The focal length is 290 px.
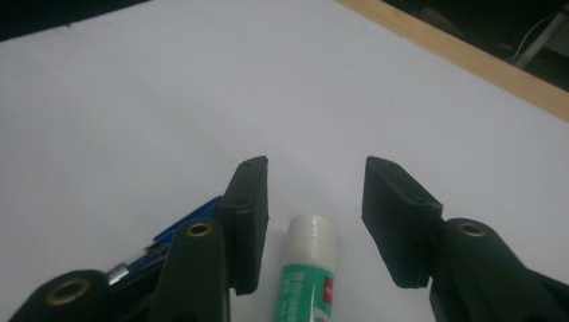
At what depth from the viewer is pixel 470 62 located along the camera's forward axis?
33.0 cm

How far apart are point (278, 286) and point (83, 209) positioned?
114 mm

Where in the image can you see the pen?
[193, 215]

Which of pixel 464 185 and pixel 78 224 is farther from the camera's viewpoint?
pixel 464 185

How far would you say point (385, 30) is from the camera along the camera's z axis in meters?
0.320

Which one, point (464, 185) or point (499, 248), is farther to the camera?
point (464, 185)

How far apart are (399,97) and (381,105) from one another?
2.2 centimetres

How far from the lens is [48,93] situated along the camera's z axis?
0.206 metres

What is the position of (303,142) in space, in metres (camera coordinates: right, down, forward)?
(0.013, -0.013, 0.207)

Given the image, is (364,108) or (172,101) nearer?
(172,101)

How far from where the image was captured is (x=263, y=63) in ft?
0.844

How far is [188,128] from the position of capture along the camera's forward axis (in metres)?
0.203

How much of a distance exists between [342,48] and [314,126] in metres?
0.115

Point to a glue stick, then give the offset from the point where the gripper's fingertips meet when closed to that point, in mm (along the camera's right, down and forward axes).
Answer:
(309,267), offset (2, 41, 18)

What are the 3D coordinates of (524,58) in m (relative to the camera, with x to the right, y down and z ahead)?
(1.061, -0.456, 1.285)

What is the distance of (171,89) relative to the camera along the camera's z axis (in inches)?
8.81

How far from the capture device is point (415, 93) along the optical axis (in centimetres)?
25.7

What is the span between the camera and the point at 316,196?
0.598 feet

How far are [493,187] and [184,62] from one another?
256mm
